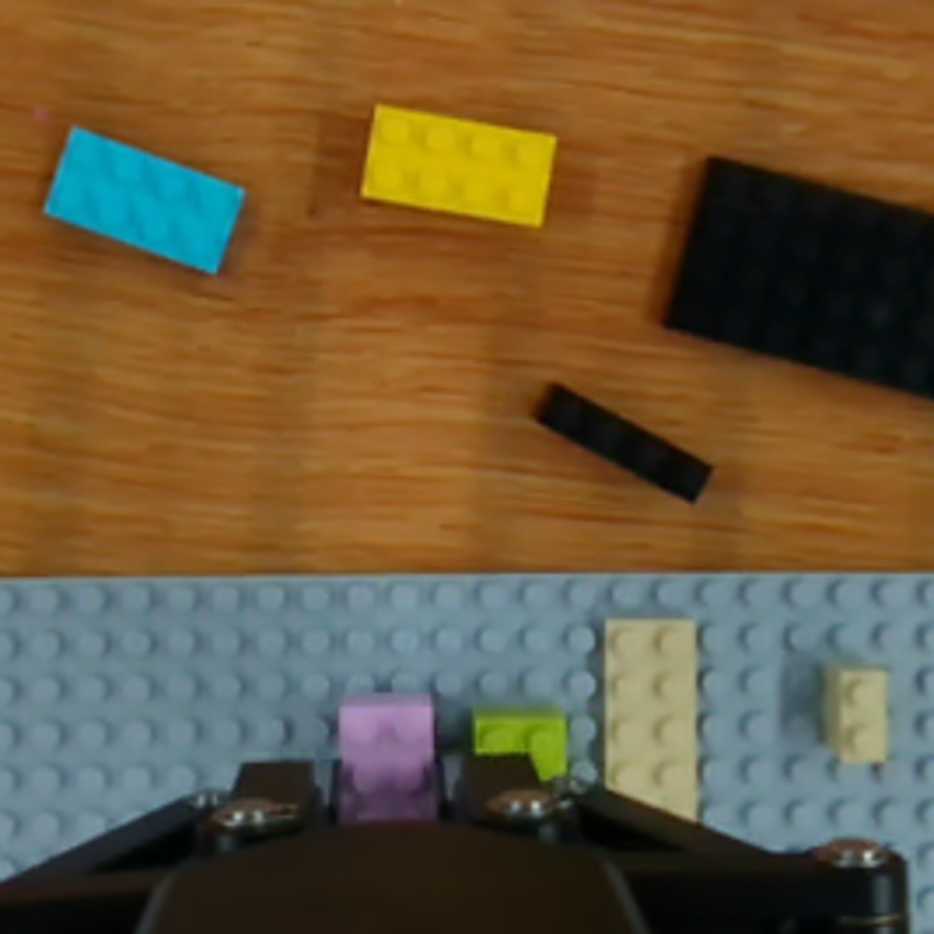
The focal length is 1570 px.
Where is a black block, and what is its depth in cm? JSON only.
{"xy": [862, 288], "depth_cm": 28.2}
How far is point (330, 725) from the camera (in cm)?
28.4
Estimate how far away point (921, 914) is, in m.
0.289
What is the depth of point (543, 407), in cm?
27.8
